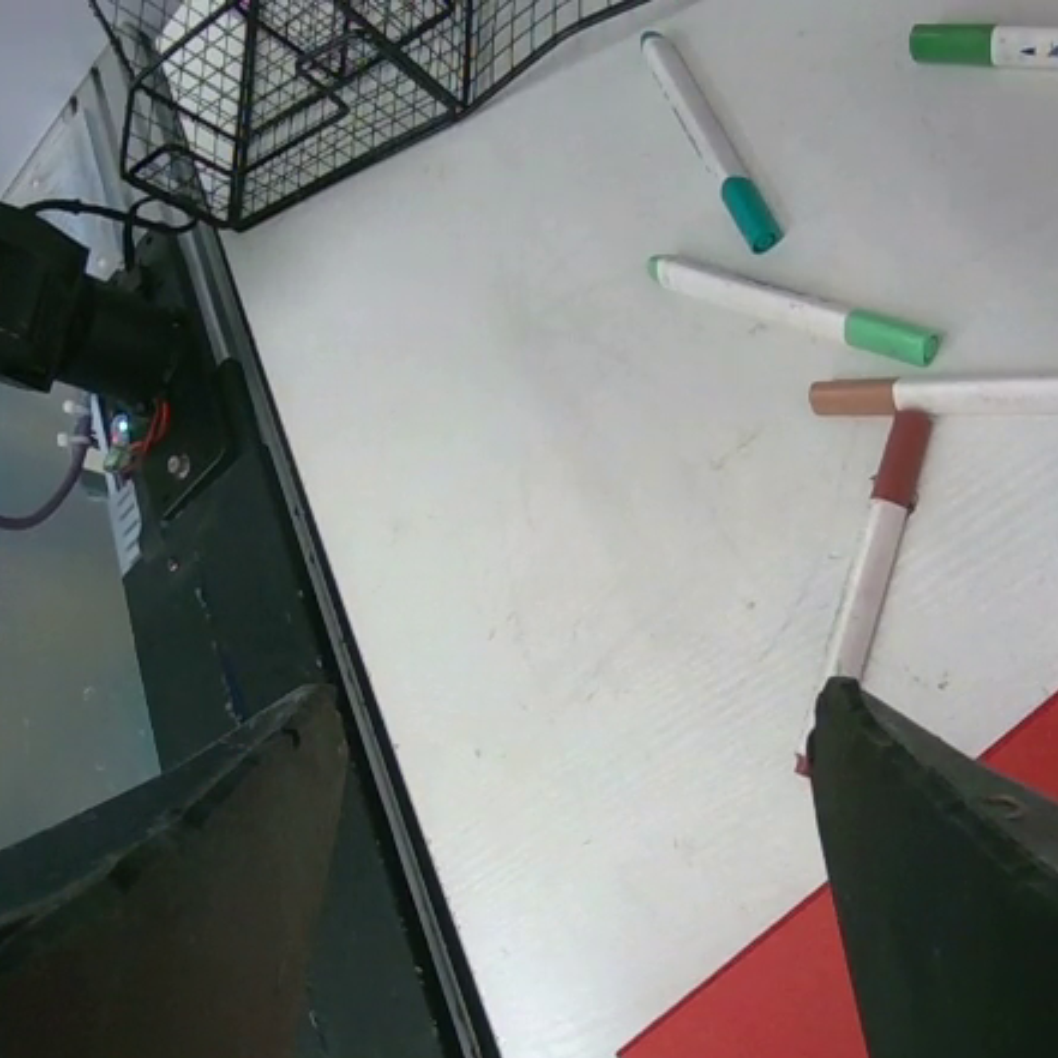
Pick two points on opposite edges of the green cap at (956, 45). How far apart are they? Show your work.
Physical size ~ 2.7 cm
Edges: (910, 45), (992, 45)
Apparent size = 992 - 910 = 82 px
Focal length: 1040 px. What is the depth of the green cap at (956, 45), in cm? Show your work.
Distance = focal length * physical size / apparent size = 1040 * 2.7 / 82 = 34.2 cm
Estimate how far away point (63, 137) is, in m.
0.756
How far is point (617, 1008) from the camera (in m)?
0.364
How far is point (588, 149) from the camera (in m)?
0.447
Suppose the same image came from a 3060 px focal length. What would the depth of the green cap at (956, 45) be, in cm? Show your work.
Distance = focal length * physical size / apparent size = 3060 * 2.7 / 82 = 100.8 cm
